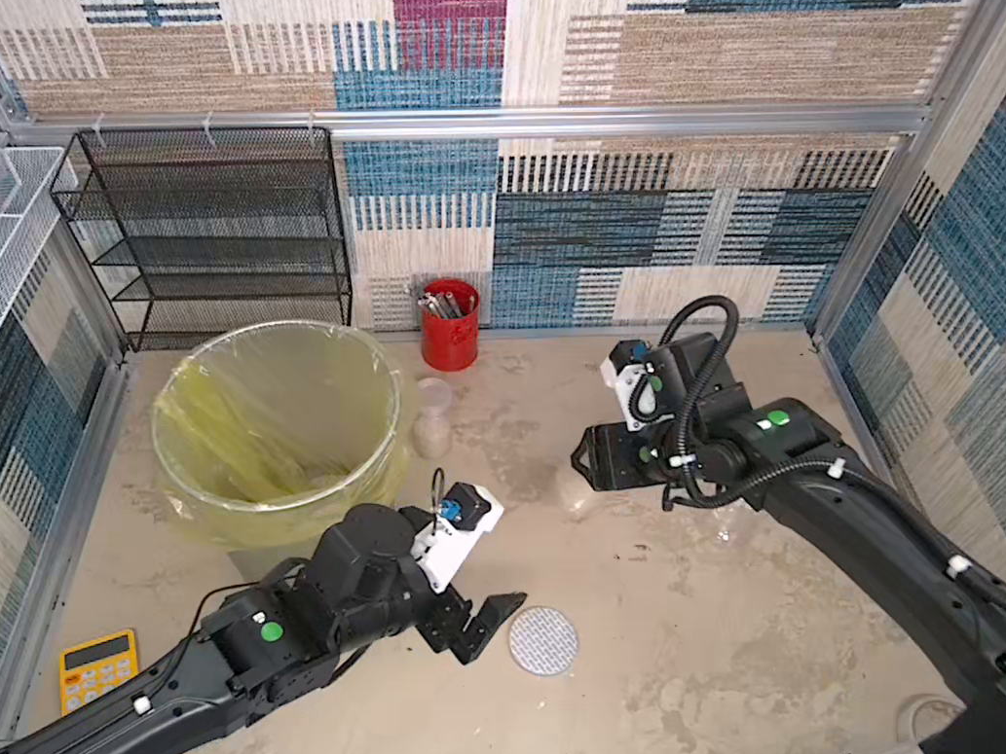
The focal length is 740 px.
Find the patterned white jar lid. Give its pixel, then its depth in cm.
(542, 640), 89.3 cm
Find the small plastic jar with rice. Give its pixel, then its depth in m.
(432, 429), 1.041 m
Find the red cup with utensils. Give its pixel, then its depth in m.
(449, 307), 1.058 m
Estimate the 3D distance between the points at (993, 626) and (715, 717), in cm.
46.3
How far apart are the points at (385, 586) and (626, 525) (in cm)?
53.8
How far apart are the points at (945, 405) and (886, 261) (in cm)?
24.7
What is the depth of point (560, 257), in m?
1.167
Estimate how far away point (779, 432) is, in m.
0.562
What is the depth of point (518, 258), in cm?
116.4
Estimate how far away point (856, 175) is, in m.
1.053
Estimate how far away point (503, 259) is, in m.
1.163
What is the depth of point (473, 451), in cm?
108.8
